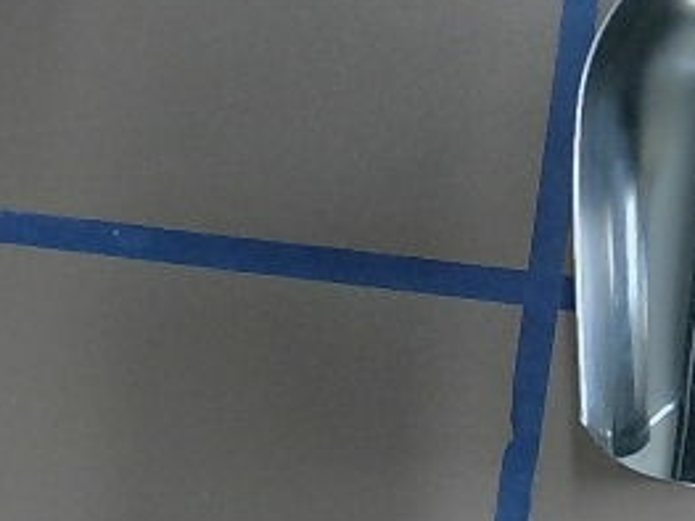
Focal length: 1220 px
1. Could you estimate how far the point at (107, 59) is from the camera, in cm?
38
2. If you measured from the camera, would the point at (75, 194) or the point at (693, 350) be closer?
point at (693, 350)
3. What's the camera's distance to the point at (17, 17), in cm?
38
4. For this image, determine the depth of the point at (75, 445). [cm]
36
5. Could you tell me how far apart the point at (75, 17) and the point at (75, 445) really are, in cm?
13
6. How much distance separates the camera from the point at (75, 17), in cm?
38
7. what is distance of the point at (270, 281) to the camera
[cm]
36
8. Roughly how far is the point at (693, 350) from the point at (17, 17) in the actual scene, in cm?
22
